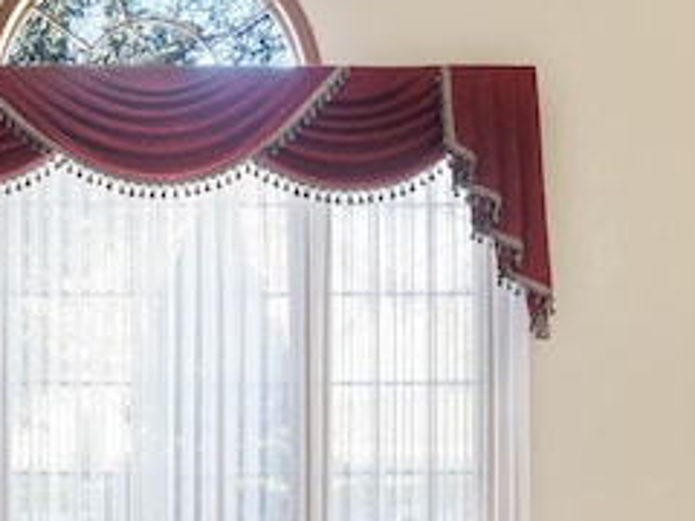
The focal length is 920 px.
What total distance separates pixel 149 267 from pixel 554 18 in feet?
5.54

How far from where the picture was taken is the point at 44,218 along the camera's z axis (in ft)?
9.99

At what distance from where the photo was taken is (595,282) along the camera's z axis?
351 centimetres

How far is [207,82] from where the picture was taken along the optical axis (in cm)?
314

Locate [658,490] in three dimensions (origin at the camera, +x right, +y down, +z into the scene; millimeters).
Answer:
(1081, 834, 3471)

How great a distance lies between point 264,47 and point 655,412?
1.91 metres

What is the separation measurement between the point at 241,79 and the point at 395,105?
20.7 inches

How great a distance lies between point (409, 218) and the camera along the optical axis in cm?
330

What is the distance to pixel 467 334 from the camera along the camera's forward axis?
131 inches

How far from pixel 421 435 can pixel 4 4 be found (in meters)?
2.10

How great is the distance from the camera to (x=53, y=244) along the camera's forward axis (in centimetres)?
304

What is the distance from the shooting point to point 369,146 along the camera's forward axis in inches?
127

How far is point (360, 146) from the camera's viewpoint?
321 cm

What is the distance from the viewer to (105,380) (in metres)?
3.03

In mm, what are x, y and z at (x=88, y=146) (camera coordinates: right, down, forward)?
(-868, -384, 3021)

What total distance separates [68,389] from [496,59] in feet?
6.23

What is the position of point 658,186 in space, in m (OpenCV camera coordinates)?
(1.06, -0.24, 3.59)

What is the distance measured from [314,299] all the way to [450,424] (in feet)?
2.10
